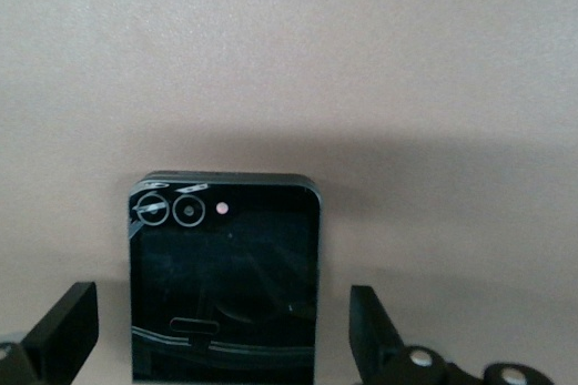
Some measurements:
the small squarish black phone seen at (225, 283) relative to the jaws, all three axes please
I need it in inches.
Should be 0.0 inches to the left, 0.3 inches up and 0.1 inches back.

